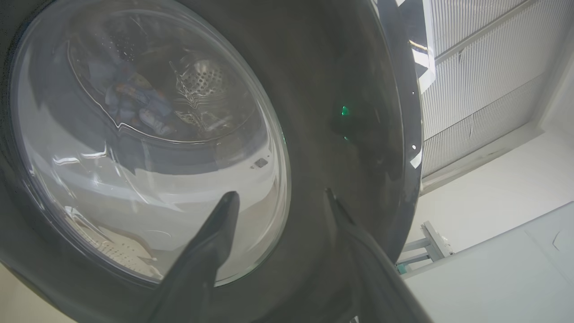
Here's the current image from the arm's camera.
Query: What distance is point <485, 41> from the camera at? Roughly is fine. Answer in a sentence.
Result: In this image, the depth of point <485, 41> is roughly 43 cm.
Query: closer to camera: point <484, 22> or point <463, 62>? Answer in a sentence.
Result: Of point <484, 22> and point <463, 62>, the one in front from the camera's view is point <484, 22>.
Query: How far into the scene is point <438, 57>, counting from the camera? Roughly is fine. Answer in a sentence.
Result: The range from the camera to point <438, 57> is 44 cm.
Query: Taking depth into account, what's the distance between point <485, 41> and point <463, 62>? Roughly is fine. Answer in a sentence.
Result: From point <485, 41> to point <463, 62> it is 5 cm.
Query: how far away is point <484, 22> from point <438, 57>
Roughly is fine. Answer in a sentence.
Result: Between point <438, 57> and point <484, 22>, the distance is 9 cm.
